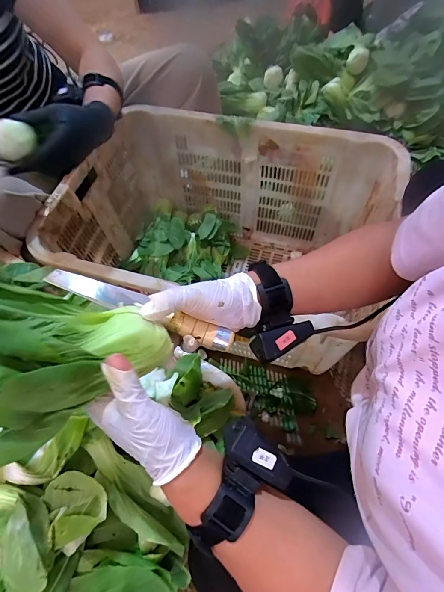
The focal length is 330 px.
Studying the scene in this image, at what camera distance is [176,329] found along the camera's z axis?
34.6 cm

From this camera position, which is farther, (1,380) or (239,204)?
(239,204)

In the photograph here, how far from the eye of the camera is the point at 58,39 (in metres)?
0.569

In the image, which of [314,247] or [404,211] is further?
[314,247]

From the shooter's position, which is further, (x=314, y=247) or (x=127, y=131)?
(x=314, y=247)

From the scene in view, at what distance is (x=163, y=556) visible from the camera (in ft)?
1.140

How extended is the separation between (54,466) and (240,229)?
813 millimetres

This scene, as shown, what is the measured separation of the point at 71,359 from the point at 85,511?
0.637 ft

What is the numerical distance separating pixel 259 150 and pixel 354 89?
0.394m

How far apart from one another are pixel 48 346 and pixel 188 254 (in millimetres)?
738

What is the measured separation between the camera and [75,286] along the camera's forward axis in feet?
1.146

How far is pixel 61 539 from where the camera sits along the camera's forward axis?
12.49 inches

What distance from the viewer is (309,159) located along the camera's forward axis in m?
0.786

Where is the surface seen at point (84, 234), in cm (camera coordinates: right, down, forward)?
(-31.7, -14.2, 76.5)

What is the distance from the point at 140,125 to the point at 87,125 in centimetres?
37.2

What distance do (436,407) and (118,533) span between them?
338 mm

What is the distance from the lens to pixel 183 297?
12.54 inches

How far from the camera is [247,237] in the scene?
102.2 cm

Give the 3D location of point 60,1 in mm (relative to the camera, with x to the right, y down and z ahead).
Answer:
(-268, -487, 552)

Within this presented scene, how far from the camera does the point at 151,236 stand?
0.966 metres

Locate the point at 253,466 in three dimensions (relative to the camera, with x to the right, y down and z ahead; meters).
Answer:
(0.027, 0.148, 0.290)

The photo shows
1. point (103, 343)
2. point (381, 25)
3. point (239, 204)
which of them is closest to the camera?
point (103, 343)

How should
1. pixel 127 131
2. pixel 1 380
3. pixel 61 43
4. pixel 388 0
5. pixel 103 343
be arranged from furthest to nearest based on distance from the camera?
pixel 388 0 → pixel 127 131 → pixel 61 43 → pixel 103 343 → pixel 1 380
